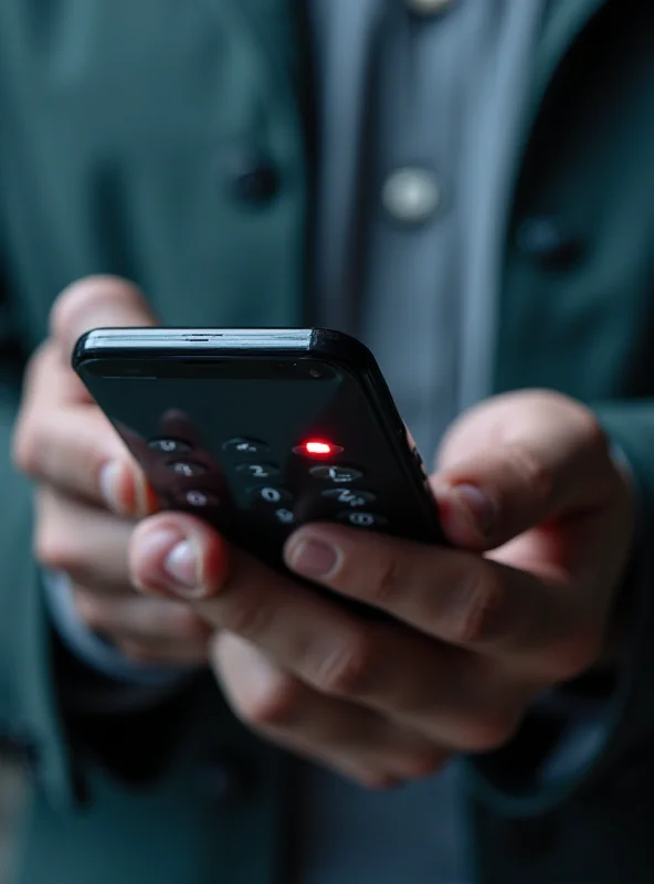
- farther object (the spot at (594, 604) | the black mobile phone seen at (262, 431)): spot at (594, 604)
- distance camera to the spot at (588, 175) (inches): 19.1
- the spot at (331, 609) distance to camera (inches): 15.3
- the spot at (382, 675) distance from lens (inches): 15.4
